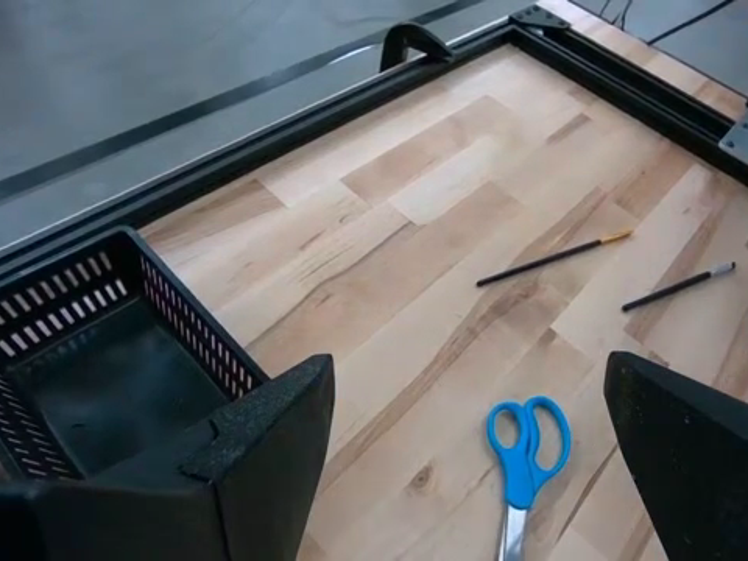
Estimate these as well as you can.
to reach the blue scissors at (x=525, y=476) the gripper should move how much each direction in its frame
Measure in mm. 52 to the right, 162 down and 156 forward
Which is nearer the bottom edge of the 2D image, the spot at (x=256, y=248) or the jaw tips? the jaw tips
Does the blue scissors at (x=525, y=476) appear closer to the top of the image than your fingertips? no
